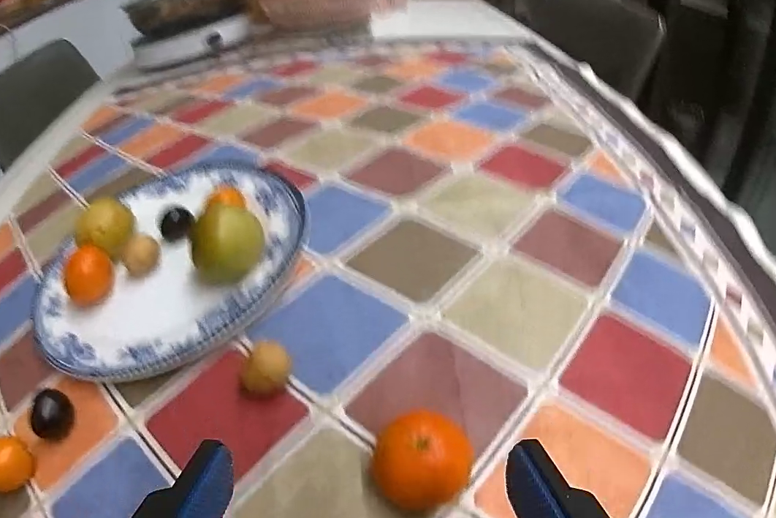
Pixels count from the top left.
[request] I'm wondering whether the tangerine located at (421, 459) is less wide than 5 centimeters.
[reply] Yes.
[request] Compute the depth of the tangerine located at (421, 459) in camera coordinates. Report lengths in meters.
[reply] It's 0.163 meters away.
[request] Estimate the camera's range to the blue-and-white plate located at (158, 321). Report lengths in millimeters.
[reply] Around 257 millimeters.
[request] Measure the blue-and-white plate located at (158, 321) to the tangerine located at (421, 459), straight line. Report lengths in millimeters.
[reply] Approximately 185 millimeters.
